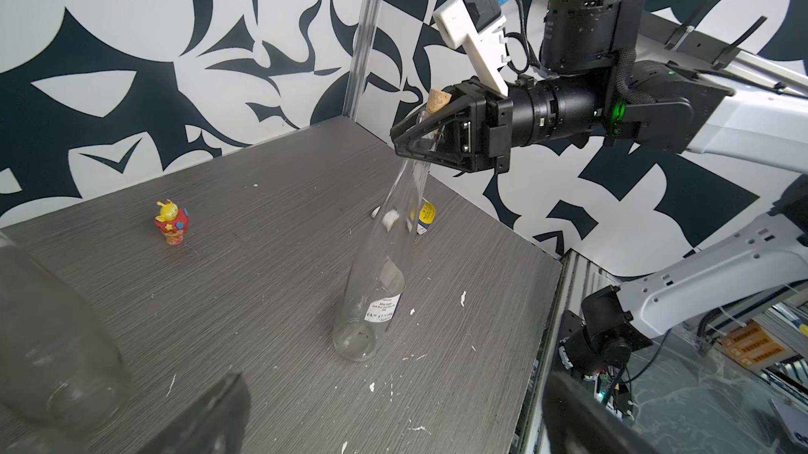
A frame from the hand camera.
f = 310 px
Where's the cork at (x=438, y=99) relative to the claw, left or right?
right

From the wrist camera view, how far is the label at (x=383, y=308) from the fingertips? No need to be exact. Spell it out.
twenty-eight centimetres

In the wrist camera's image, what's the vertical gap between the cork at (x=438, y=99) and the gripper's pointing direction? No need to be exact. Spell it out.
five centimetres up

Camera distance of the cork at (x=438, y=99)? No need to be exact. Spell it out.
twenty-nine centimetres

